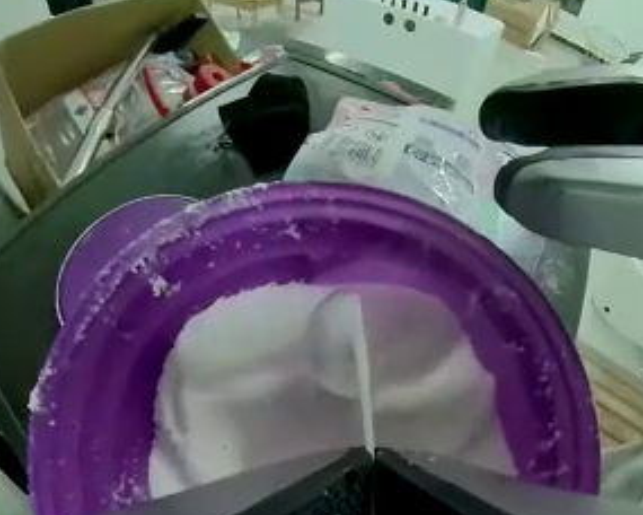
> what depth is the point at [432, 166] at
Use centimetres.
26.8
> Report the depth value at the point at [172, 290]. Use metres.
0.130
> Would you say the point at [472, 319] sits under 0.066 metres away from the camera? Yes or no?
No.
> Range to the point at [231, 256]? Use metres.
0.143
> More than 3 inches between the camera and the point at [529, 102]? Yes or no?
Yes.
